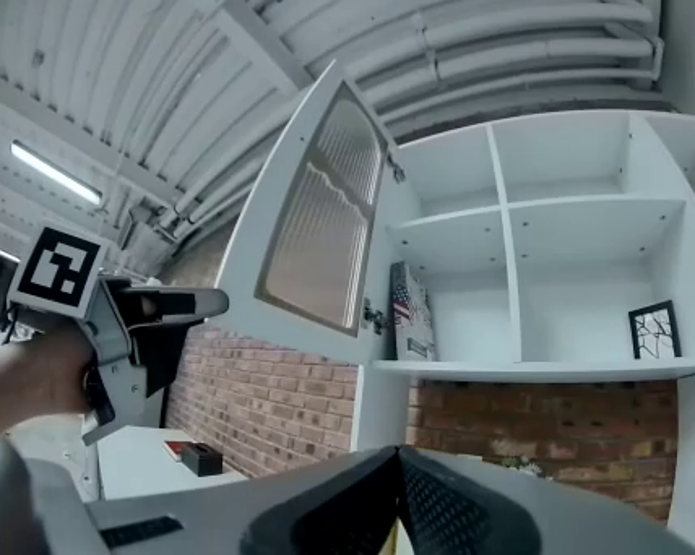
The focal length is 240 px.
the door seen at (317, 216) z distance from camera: 0.407 m
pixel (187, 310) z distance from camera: 0.213 m
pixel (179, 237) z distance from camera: 2.660 m
